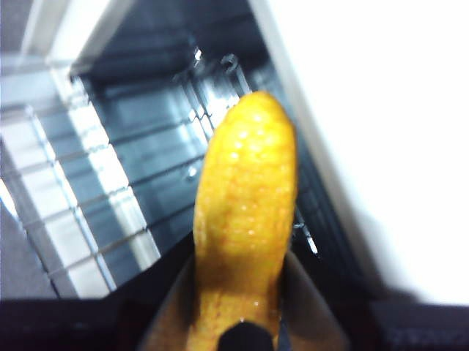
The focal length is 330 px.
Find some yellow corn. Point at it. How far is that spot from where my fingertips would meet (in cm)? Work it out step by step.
Where the fingertips would meet: pixel (240, 238), depth ≈ 13.4 cm
Yellow corn: pixel (246, 194), depth ≈ 9.6 cm
Forward = object depth - fingertip depth = 9.6 - 13.4 = -3.8 cm
Right of the fingertips ≈ 0.2 cm
Down from the fingertips ≈ -2.0 cm
Straight-line distance = √(forward² + right² + down²) = √((-3.8)² + 0.2² + (-2.0)²) = 4.3 cm
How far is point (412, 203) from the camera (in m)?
0.081
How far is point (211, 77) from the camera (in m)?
0.254
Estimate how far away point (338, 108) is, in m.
0.083
